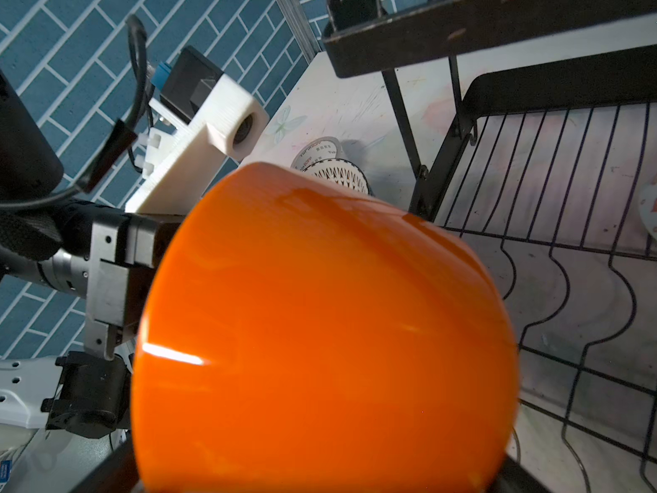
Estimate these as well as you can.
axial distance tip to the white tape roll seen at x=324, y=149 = 0.432 metres.
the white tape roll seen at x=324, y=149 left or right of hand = Right.
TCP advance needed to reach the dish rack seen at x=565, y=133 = 0.258 metres.
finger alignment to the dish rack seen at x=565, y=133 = Right: 0.282 metres and up: 0.067 metres.
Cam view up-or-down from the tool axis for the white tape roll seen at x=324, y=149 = Up.
